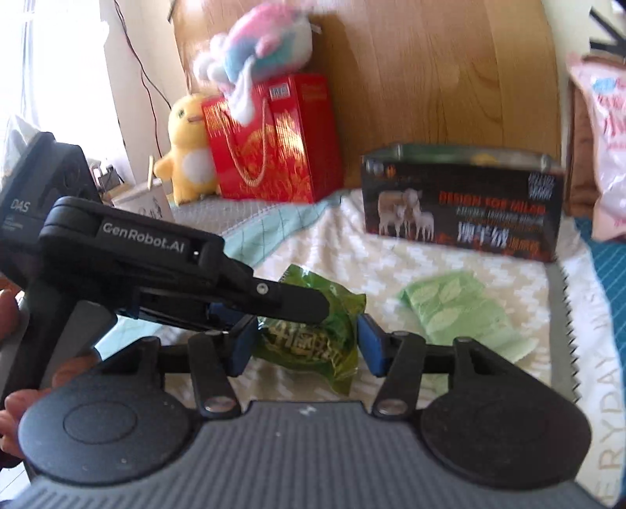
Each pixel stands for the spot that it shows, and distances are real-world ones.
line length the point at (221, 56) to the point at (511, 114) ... 17.5 inches.
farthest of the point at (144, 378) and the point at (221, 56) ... The point at (221, 56).
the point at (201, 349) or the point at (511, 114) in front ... The point at (201, 349).
